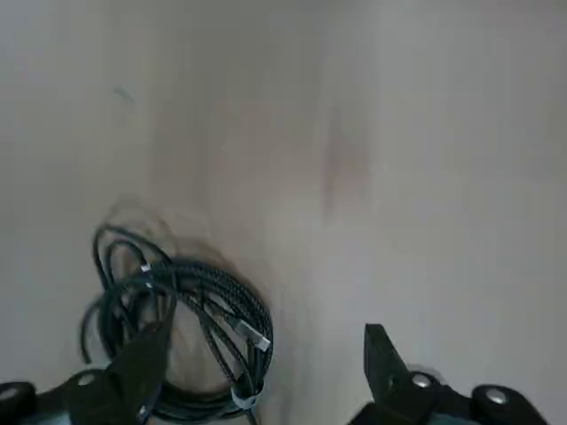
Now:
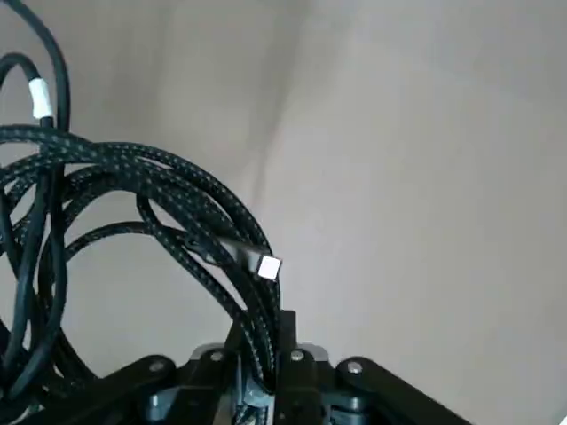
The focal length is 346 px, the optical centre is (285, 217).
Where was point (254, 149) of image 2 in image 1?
[344, 318]
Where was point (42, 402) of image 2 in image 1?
moved
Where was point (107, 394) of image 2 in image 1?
on the gripper
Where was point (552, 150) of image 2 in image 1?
out of view
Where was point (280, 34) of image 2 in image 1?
[356, 185]
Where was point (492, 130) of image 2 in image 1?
out of view
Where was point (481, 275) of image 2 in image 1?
out of view
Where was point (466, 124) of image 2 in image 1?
out of view
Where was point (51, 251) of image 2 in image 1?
moved
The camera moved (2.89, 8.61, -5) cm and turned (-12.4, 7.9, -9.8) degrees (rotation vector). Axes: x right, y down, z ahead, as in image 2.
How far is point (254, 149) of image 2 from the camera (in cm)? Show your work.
Same point in image 1: (344, 318)
Lens distortion: small
Corrected for the turn = (344, 318) rotated by (12.4, -7.9, 9.8) degrees = (284, 244)
Parallax in y = 244 - 149 = 95 px
Pixels from centre = 244 - 217 = 27 px
Depth = (focal length · move down - pixels from centre · move ahead) / parallax = (346 · 8.61 - 27 · (-5)) / 95 = (2979.06 - (-135)) / 95 = 3114.06 / 95 = 32.8 cm
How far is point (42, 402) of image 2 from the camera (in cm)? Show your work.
Same point in image 1: it moved, so can't triangulate
Estimated depth ≈ 13.6 cm
